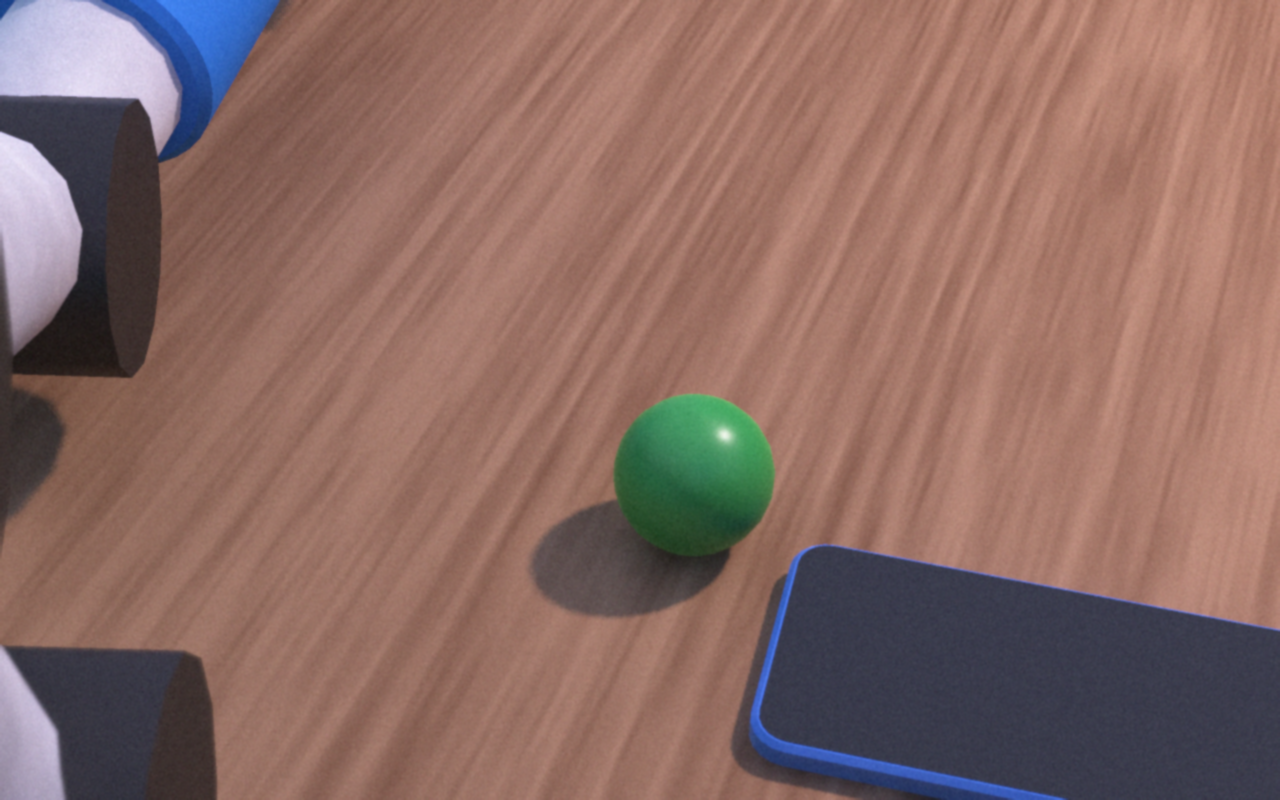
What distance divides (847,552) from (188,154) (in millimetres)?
277

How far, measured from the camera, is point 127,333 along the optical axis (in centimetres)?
58.5

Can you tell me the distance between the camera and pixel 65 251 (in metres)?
0.512

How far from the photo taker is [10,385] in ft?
0.803

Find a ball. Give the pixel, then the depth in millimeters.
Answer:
(694, 474), 574 millimeters

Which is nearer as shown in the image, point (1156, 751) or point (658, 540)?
point (1156, 751)

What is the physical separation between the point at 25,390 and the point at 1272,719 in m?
0.353

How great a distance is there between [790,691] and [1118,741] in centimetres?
8.1

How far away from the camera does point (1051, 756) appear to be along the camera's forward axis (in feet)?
1.779

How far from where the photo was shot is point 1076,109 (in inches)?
30.71

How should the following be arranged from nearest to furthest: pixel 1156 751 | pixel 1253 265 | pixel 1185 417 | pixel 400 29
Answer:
pixel 1156 751, pixel 1185 417, pixel 1253 265, pixel 400 29

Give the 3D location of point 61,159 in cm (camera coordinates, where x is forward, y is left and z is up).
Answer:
(56.0, 14.4, 6.0)

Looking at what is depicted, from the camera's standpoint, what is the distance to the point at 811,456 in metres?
0.635

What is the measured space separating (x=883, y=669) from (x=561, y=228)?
213 millimetres

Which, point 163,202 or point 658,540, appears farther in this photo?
point 163,202

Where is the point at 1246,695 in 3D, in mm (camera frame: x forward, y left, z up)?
(560, -151, -74)

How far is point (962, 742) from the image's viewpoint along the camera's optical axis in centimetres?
54.5

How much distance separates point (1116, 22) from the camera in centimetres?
82.7
